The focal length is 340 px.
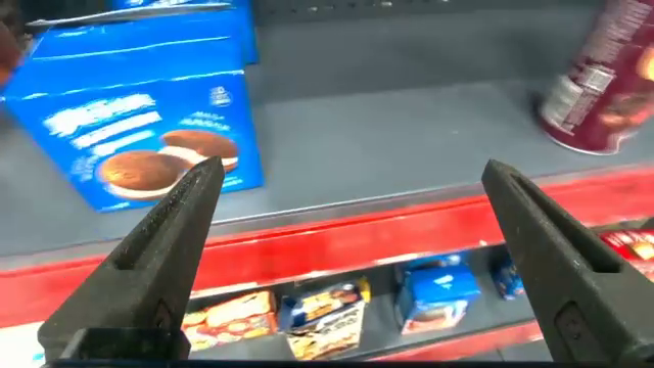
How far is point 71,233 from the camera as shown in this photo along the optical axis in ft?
0.681

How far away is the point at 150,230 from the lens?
0.089 meters

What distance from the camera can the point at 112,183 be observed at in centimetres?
20.3

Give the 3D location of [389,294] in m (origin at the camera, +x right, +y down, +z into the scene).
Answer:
(0.111, 0.190, 0.600)

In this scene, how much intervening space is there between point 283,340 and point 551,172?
462 mm

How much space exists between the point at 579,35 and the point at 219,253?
444 mm

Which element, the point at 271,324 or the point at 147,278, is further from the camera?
the point at 271,324

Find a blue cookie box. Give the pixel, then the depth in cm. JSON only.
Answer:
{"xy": [143, 133], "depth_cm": 18.3}

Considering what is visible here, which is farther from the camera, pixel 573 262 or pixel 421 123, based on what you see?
pixel 421 123

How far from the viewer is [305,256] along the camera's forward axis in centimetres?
22.3

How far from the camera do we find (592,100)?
0.236 m

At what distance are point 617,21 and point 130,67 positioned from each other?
29.0 cm

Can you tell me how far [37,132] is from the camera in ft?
0.549

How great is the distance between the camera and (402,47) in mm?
359

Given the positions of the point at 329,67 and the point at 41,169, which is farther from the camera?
the point at 329,67

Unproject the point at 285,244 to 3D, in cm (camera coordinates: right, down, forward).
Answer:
(-2.7, 3.6, 21.8)

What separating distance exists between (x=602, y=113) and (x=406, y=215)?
0.160 m

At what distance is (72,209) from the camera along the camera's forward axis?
22.0 cm

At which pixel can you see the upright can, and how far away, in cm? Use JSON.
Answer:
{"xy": [603, 83], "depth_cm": 22.7}
